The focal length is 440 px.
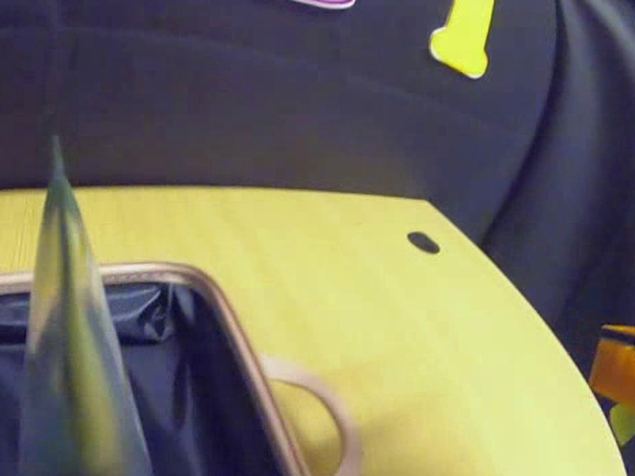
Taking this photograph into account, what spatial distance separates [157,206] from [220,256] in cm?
12.7

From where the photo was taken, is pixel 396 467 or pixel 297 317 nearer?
pixel 396 467

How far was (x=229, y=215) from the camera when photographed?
573 millimetres

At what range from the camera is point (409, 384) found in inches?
16.82

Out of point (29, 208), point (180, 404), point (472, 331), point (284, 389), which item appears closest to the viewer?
point (180, 404)

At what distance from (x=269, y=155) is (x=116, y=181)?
0.704ft

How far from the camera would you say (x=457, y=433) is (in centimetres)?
39.7

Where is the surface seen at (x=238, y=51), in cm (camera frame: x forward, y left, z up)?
(45.0, 6.2, 23.7)

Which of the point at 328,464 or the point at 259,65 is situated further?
the point at 259,65

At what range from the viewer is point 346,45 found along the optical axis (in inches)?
20.02

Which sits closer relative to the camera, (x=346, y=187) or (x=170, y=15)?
(x=170, y=15)

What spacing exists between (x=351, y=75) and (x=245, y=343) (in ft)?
1.420

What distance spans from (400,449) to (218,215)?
38.5 centimetres

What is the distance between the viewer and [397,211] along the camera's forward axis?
2.575 ft

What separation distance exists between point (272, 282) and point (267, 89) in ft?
0.854

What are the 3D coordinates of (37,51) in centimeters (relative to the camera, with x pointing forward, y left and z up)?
(32.9, 23.8, 22.4)

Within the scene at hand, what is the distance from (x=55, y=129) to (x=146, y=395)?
0.346 metres

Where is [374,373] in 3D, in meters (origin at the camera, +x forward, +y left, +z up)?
(0.420, -0.065, -0.144)

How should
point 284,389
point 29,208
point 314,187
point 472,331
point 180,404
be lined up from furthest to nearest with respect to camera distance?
point 314,187, point 472,331, point 29,208, point 284,389, point 180,404

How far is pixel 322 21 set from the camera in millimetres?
468

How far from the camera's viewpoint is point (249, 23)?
42.9 cm

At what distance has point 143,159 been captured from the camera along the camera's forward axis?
1.667 ft

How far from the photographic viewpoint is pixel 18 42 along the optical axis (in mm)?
311
